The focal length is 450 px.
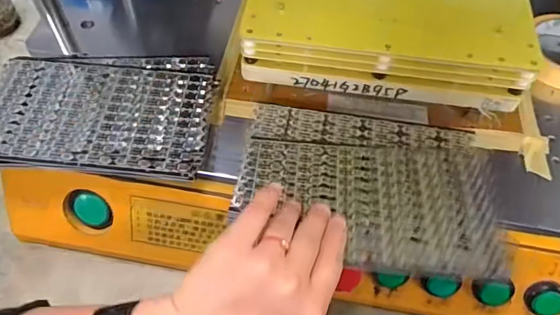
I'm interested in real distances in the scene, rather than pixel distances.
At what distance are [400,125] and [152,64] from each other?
0.788 ft

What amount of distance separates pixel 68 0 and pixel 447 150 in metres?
0.493

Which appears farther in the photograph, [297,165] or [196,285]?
[297,165]

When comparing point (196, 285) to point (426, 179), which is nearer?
point (196, 285)

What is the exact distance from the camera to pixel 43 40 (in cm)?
51.0

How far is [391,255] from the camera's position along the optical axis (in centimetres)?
31.4

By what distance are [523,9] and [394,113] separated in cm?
13.6

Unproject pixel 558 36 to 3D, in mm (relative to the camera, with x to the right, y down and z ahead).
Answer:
(306, -133, 522)

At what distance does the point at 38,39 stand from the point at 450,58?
43.2cm

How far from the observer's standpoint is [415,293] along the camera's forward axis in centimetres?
40.9

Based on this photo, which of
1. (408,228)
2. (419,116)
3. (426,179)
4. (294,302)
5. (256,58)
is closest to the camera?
(294,302)

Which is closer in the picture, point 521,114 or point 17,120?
point 17,120

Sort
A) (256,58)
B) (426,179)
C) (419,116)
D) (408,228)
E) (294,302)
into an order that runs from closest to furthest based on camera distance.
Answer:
(294,302) < (408,228) < (426,179) < (256,58) < (419,116)

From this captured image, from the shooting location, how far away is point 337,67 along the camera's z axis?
40.4 cm

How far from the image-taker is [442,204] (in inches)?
13.69

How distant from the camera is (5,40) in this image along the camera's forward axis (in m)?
0.627

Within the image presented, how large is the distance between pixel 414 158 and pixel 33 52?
42.1 cm

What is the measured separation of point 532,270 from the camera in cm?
38.1

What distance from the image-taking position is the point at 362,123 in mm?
406

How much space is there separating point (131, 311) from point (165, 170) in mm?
138

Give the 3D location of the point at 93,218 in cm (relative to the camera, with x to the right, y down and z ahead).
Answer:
(-17.7, 5.8, 42.1)

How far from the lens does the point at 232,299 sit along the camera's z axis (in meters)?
0.242

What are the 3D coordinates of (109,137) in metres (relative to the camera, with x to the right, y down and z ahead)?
(-0.145, -0.016, 0.380)
